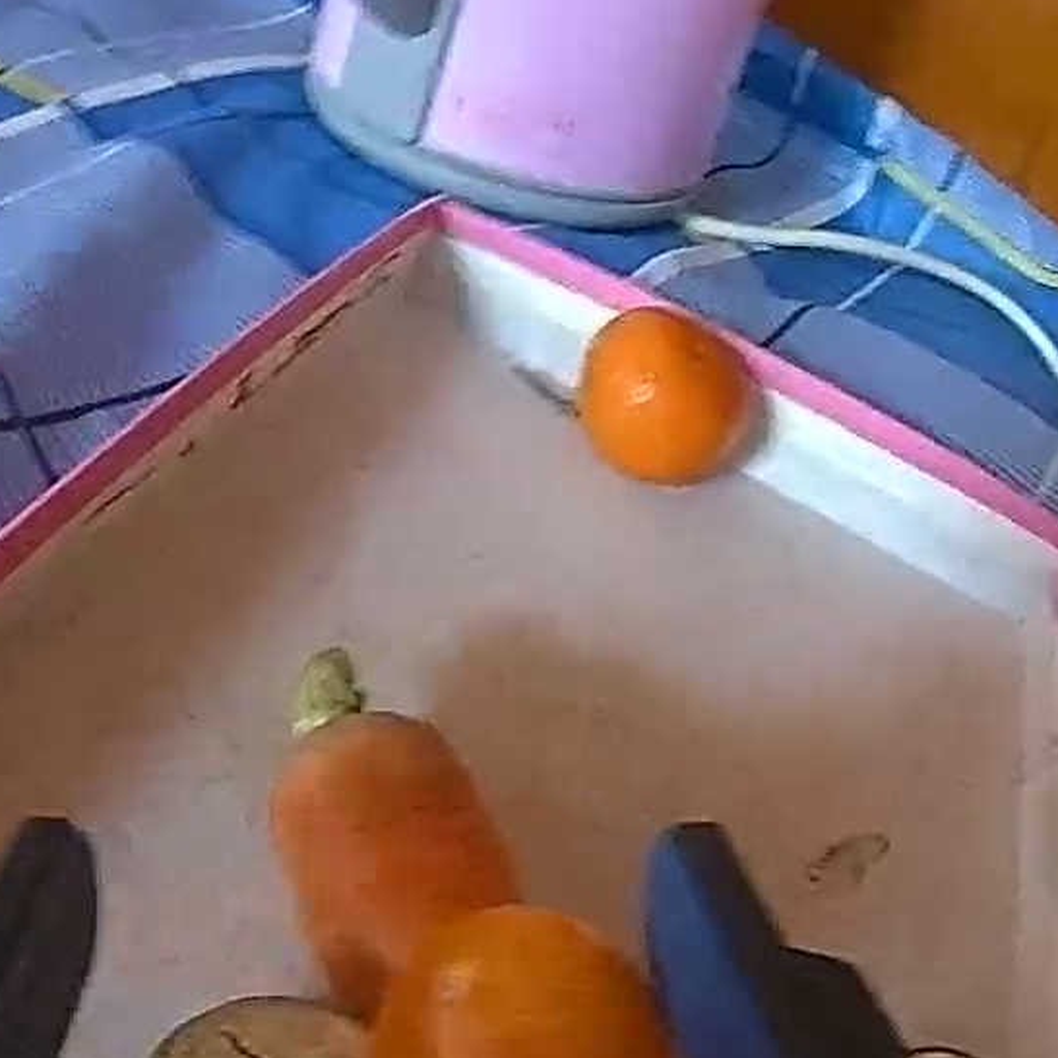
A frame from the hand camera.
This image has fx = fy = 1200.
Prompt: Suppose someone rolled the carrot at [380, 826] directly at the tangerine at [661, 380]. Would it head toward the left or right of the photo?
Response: Right.

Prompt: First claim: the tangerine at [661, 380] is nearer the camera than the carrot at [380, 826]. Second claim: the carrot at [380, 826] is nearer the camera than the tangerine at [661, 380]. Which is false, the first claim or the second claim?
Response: The first claim.

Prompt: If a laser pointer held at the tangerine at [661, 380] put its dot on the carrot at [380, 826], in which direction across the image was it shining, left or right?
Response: Left.

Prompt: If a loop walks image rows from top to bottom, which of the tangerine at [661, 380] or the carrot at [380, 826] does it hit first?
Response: The tangerine.

